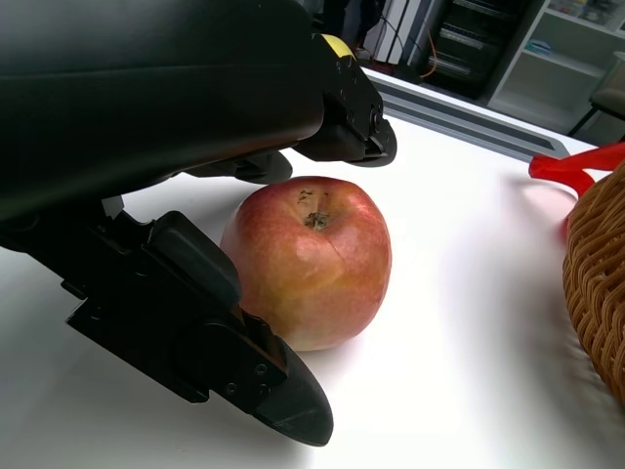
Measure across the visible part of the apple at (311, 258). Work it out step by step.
True size ~ 6.5 cm
Opposite edges: (285, 182), (341, 344)
Apparent size = sqrt((341 - 285)**2 + (344 - 182)**2) = 171 px
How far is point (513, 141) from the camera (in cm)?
40.3
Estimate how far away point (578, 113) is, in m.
3.270
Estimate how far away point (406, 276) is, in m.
0.216
